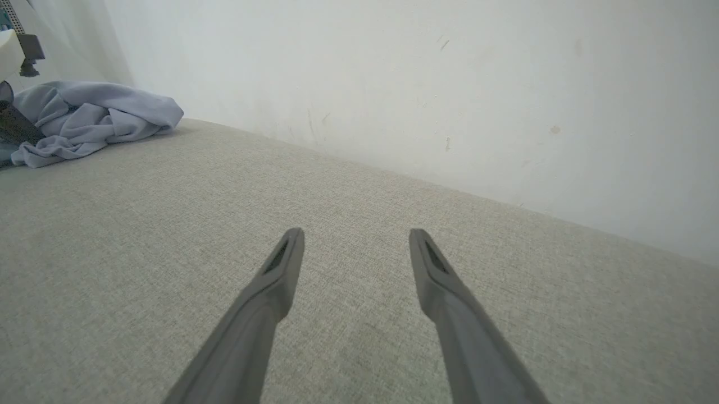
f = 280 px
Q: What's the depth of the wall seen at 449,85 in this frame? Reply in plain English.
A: It's 14.7 inches away.
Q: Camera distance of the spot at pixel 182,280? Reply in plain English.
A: Approximately 6.0 inches.
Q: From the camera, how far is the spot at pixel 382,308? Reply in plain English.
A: Roughly 5.6 inches from the viewpoint.
